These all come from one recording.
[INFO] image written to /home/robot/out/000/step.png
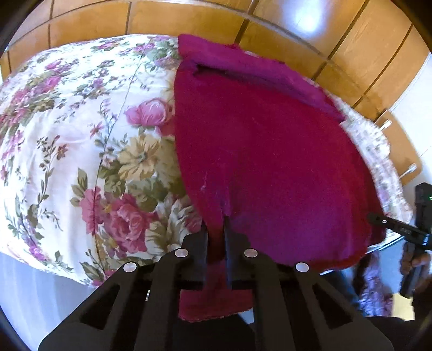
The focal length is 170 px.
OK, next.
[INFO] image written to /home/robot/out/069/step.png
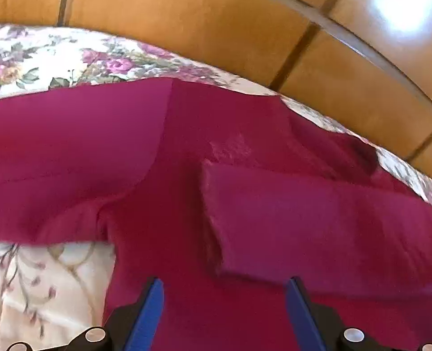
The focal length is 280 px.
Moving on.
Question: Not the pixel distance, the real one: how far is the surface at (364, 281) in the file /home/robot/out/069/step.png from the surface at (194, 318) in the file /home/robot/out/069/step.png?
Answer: ~0.147 m.

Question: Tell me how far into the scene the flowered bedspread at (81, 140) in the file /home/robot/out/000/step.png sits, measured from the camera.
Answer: ~0.120 m.

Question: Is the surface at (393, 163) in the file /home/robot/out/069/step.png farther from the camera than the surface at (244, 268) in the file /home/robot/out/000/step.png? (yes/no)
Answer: Yes.

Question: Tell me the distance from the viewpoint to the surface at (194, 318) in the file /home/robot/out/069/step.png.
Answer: ~0.140 m.

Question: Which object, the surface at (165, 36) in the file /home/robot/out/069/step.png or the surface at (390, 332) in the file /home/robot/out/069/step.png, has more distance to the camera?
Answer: The surface at (165, 36) in the file /home/robot/out/069/step.png.

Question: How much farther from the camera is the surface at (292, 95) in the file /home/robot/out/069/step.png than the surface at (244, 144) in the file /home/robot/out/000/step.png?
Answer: 0.304 m.

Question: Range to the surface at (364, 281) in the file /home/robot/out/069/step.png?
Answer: ~0.194 m.

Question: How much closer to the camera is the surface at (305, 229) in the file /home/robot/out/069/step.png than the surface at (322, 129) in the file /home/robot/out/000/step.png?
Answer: 0.057 m.

